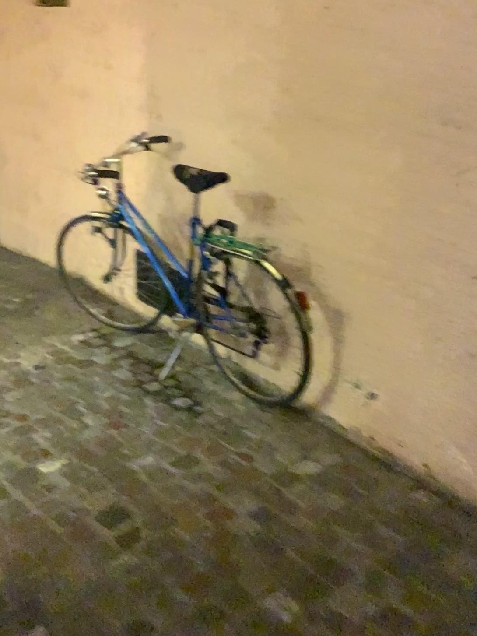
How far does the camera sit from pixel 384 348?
2438 mm

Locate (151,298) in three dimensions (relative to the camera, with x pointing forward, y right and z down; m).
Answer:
(3.88, -0.48, -0.11)

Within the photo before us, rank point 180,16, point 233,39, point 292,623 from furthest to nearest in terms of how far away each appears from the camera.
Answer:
point 180,16
point 233,39
point 292,623

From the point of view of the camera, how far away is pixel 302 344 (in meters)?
2.82

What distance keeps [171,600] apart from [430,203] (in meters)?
1.37

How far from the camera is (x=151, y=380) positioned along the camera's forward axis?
3.08 m

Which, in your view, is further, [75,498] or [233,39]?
[233,39]

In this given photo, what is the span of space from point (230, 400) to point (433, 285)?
42.3 inches

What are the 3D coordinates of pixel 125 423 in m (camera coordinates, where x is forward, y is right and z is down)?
(2.70, -0.44, 0.41)

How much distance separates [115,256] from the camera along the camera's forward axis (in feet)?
12.5

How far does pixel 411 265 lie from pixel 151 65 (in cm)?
182

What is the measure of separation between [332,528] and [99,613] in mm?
739

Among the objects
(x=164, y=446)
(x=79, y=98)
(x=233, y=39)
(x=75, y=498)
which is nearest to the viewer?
(x=75, y=498)

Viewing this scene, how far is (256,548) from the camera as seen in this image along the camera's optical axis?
1992 millimetres

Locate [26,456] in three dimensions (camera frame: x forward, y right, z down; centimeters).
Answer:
(244, -74, 48)

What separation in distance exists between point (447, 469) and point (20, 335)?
7.44ft

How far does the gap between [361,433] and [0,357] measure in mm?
1748

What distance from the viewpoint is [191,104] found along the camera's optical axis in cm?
319

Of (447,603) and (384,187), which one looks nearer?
(447,603)

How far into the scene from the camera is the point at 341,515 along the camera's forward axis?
2.17 metres

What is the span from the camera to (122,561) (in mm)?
1912

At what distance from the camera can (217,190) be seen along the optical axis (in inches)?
118

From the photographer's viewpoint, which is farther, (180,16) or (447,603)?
(180,16)
